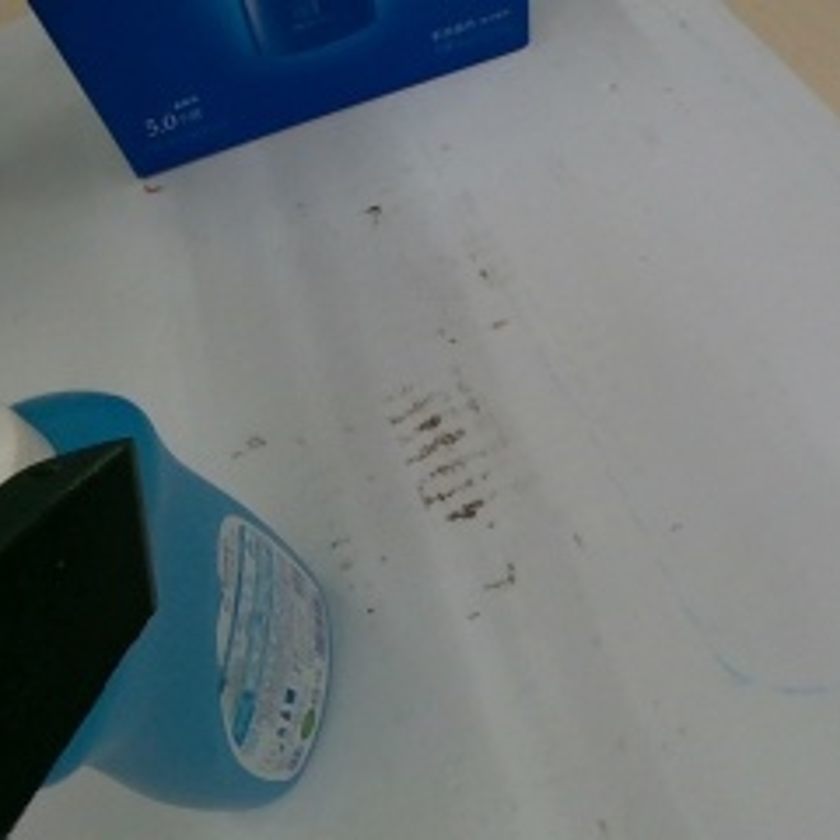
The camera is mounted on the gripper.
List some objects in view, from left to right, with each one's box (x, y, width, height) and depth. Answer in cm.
blue plastic bottle: [14, 392, 315, 416], 20.4 cm
blue box: [32, 0, 496, 178], 39.8 cm

